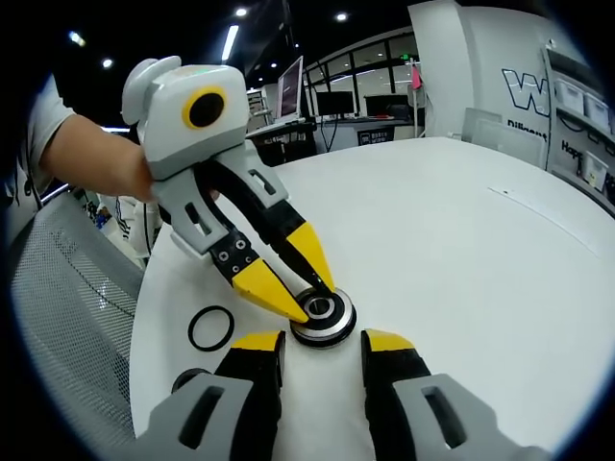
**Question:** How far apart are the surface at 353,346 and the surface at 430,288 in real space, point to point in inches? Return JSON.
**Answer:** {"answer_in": 3.0}

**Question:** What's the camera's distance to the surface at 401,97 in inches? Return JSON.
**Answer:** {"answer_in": 88.9}

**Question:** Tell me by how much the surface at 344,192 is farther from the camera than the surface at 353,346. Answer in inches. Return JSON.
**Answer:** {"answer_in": 7.8}

